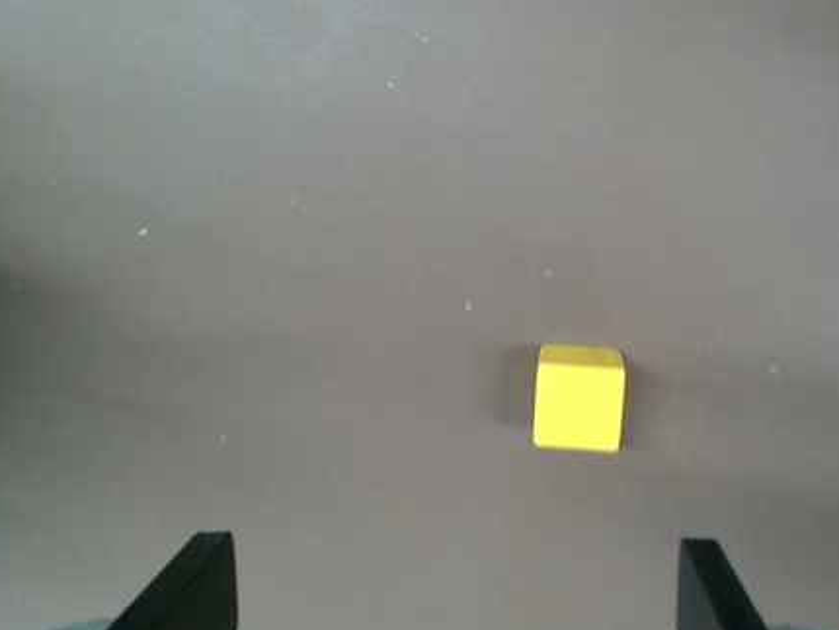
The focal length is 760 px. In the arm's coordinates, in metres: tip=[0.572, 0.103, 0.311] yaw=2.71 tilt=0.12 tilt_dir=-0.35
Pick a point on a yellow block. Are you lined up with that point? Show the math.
Yellow block: pixel (580, 381)
Spot straight below the gripper: (549, 315)
Error right in the picture ≈ 0.020 m
Error up in the picture ≈ -0.029 m
Picture right, in the arm's axes = (cos(yaw), sin(yaw)) = (cos(2.71), sin(2.71)) = (-0.908, 0.418)
Picture up, in the arm's axes = (-sin(yaw), cos(yaw)) = (-0.418, -0.908)
Move = error right * picture right + error up * picture up = 0.020 * (-0.908, 0.418) + (-0.029) * (-0.418, -0.908) = (-0.006, 0.035) m
New position = tip + move = (0.572, 0.103) + (-0.006, 0.035) = (0.566, 0.138) m
Length of the move = sqrt((-0.006)^2 + 0.035^2) = 0.036 m
Lined up (within 0.02 m)? 0.036 >= 0.02, so no
